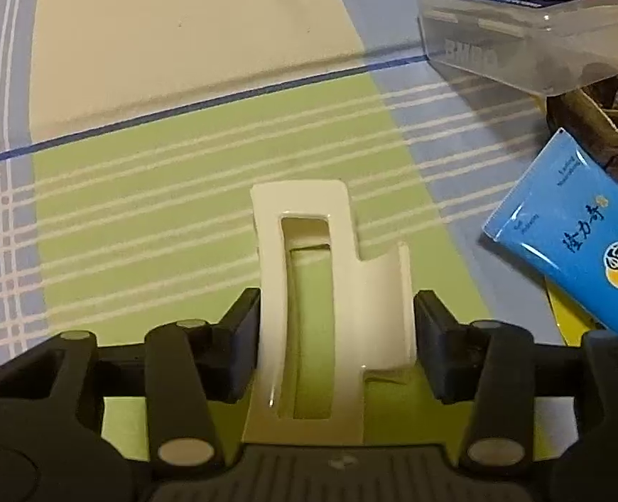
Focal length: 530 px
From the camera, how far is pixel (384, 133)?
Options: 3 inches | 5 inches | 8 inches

8 inches

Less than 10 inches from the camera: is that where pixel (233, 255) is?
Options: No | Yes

Yes

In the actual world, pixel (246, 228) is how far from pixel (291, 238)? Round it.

1 inch

